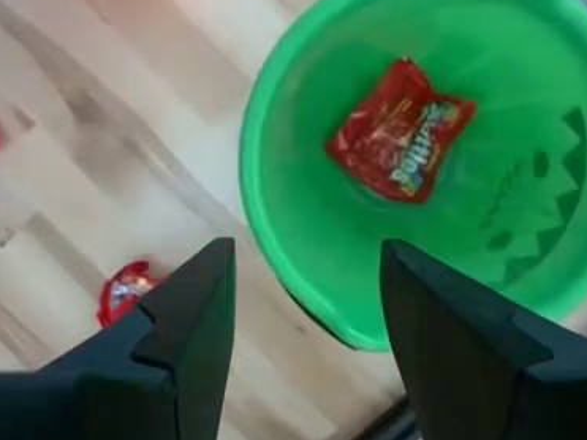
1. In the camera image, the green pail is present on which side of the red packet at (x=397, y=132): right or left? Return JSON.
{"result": "right"}
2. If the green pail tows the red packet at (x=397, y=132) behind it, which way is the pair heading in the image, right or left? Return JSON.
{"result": "right"}
